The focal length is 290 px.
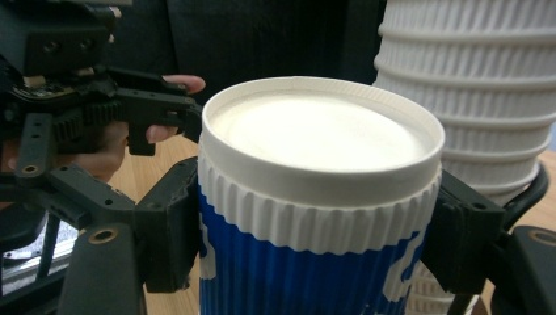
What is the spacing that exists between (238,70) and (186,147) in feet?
2.855

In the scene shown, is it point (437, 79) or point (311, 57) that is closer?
point (437, 79)

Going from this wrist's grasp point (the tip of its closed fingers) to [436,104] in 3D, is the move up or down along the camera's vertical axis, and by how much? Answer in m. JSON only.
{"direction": "up", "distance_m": 0.028}

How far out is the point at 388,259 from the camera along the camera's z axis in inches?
2.39

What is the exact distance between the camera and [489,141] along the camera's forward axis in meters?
0.111

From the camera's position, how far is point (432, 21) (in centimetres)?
10.3

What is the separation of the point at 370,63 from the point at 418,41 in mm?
1571

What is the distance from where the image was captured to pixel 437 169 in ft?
0.205

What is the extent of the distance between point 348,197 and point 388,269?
0.023m

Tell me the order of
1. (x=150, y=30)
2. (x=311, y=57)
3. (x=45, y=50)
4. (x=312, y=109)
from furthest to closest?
(x=311, y=57) > (x=150, y=30) > (x=45, y=50) > (x=312, y=109)

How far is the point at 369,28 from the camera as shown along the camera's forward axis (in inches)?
56.89

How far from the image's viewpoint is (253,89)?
0.087 meters

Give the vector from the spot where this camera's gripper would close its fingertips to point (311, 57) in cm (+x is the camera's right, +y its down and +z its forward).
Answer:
(15.8, -49.8, 128.7)

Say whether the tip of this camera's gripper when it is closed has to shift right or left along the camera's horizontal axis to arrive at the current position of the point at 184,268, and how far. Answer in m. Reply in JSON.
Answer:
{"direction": "left", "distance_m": 0.033}

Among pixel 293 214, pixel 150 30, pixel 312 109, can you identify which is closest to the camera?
pixel 293 214

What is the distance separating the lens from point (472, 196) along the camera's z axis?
0.073 m

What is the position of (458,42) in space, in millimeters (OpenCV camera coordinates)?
(65, -41, 101)

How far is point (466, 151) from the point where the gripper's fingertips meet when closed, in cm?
6.8

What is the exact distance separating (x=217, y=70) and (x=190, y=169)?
1216 millimetres

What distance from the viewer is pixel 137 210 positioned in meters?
0.064

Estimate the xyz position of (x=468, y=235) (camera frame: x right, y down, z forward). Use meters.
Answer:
(0.046, 0.019, 0.068)

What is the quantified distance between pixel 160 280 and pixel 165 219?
0.62 inches

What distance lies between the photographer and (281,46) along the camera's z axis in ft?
4.246

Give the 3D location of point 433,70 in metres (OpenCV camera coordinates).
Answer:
(0.060, -0.033, 0.109)

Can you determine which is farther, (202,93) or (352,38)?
(352,38)

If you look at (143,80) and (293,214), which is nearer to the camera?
(293,214)

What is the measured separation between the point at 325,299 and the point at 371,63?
165.5cm
